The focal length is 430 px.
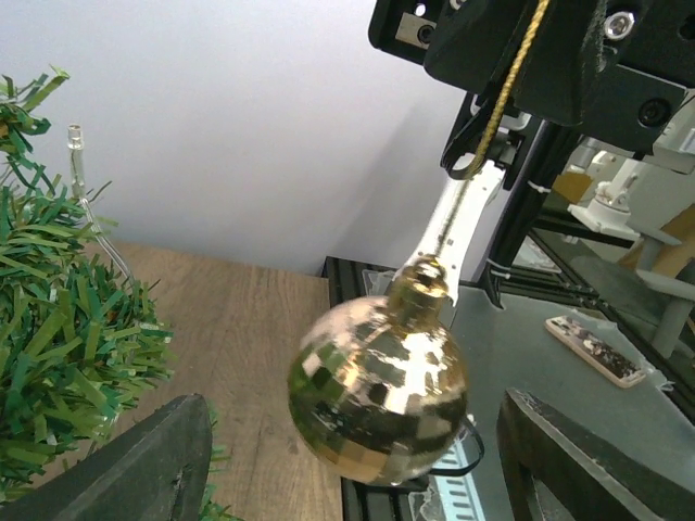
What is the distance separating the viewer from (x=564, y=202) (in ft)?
4.47

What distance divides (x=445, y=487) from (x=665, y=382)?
47.5 centimetres

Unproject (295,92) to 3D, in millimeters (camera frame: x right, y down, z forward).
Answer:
(-78, -240, 593)

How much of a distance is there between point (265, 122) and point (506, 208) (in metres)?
0.41

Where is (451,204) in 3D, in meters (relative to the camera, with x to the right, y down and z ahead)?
(0.103, -0.062, 0.441)

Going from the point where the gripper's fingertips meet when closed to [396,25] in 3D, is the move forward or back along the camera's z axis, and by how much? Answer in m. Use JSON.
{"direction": "forward", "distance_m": 0.050}

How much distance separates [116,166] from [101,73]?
0.13 m

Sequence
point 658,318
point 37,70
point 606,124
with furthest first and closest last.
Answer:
point 658,318
point 37,70
point 606,124

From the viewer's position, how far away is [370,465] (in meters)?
0.11

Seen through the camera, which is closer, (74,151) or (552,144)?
(74,151)

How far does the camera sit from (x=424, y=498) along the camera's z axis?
388mm

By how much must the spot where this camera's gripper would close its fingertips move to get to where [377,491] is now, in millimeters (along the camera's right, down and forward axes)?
(22, 171, 288)

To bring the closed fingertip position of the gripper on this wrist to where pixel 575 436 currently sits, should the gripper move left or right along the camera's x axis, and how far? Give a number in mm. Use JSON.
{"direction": "right", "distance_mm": 36}

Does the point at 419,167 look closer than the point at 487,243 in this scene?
Yes

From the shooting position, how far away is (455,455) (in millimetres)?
440

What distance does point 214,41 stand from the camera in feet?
1.81

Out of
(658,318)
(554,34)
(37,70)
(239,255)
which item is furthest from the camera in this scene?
(658,318)

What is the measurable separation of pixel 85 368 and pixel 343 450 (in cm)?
6.2

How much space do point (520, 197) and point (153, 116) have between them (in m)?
0.57

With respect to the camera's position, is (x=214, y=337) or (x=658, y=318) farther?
(x=658, y=318)

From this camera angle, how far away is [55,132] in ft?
1.94

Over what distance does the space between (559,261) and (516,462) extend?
1.03 m

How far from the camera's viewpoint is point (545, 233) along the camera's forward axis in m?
1.17

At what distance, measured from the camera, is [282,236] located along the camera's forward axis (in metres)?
0.70

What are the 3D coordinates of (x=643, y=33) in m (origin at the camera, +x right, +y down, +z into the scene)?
(0.082, -0.065, 0.118)

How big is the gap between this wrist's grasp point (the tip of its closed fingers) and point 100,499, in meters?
0.05

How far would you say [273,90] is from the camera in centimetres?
58.9
